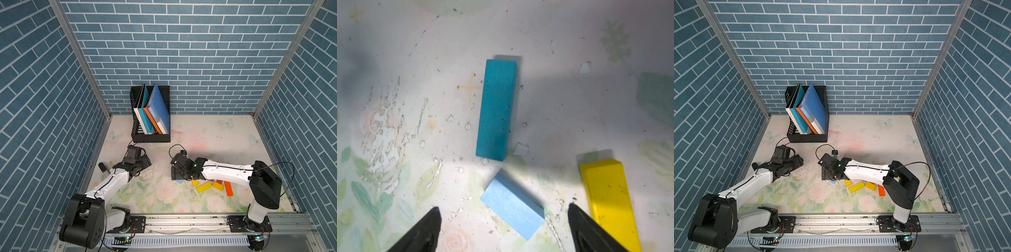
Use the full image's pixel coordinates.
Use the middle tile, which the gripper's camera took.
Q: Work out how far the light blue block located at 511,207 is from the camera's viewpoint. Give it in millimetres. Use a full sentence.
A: The light blue block located at 511,207 lies at roughly 141 mm from the camera.
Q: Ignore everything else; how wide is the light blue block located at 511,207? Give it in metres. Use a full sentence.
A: In reality, the light blue block located at 511,207 is 0.036 m wide.
